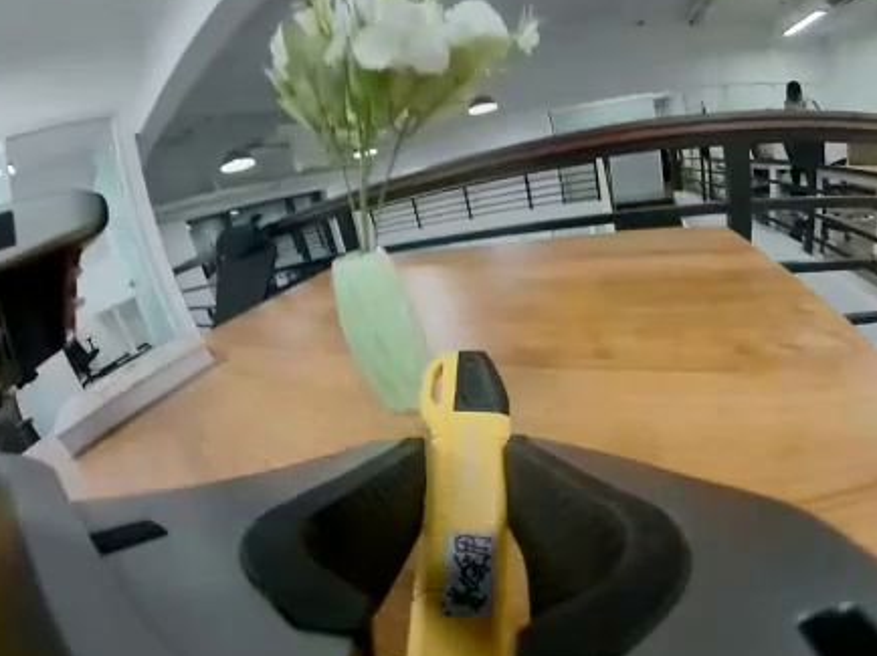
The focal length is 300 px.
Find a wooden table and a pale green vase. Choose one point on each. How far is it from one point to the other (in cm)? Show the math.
Wooden table: pixel (702, 344), depth ≈ 24.9 cm
Pale green vase: pixel (378, 328), depth ≈ 21.3 cm
Gap in the image plane ≈ 29.4 cm
Depth gap = 24.9 - 21.3 = 3.6 cm
Total distance = sqrt(gap in the image plane^2 + depth gap^2) = sqrt(29.4^2 + 3.6^2) = 29.6 cm
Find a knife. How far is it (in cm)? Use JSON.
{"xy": [461, 568], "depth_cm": 8.0}
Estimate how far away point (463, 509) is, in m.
0.091
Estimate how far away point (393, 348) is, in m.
0.219
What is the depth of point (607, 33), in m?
3.201
